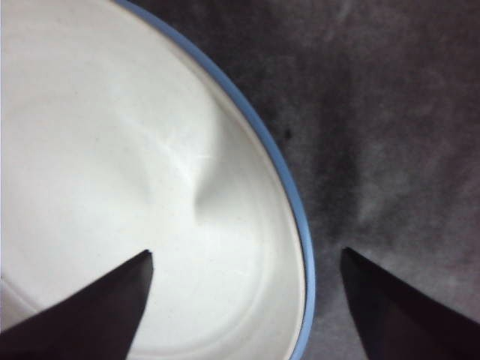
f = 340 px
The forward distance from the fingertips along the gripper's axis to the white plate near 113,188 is 1.6 in.
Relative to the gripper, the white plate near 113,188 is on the left.
